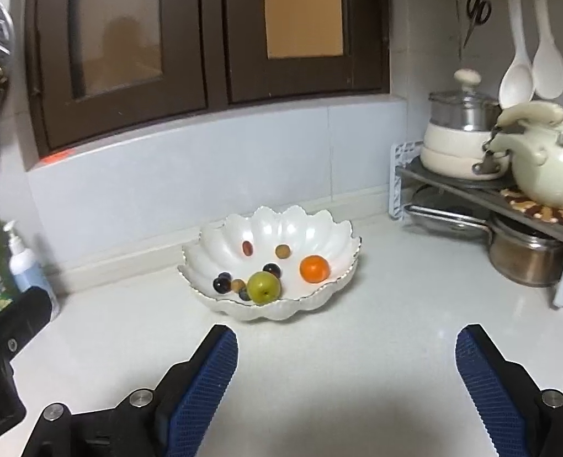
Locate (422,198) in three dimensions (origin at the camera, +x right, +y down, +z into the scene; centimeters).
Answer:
(29.8, -6.4, 68.0)

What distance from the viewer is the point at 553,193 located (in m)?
0.373

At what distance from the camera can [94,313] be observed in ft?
1.737

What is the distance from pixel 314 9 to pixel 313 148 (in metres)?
0.301

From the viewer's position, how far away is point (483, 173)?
489 mm

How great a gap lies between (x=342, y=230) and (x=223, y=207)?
0.231 m

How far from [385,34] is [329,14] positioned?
5.27 inches

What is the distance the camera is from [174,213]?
24.29 inches

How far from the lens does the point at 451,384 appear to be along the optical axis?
32.3 centimetres

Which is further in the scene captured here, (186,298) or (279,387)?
(186,298)

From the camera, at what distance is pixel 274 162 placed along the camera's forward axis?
63.5 centimetres

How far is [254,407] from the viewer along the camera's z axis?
1.128 feet

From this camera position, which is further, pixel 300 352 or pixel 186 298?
pixel 186 298

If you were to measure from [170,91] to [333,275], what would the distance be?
0.446 metres

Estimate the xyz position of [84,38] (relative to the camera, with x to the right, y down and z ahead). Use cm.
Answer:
(-39.7, -35.2, 49.8)

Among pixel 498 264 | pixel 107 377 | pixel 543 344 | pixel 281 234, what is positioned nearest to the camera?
pixel 543 344

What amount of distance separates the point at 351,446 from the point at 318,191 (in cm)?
49.8

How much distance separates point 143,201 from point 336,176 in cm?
38.3

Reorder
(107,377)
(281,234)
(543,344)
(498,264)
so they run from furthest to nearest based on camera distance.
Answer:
(281,234) → (498,264) → (107,377) → (543,344)

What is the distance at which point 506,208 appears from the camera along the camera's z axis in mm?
423

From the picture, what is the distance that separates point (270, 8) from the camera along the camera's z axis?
0.574 m

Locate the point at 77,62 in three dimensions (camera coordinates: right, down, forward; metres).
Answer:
(-0.408, -0.309, 0.514)

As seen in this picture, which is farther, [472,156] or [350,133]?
[350,133]
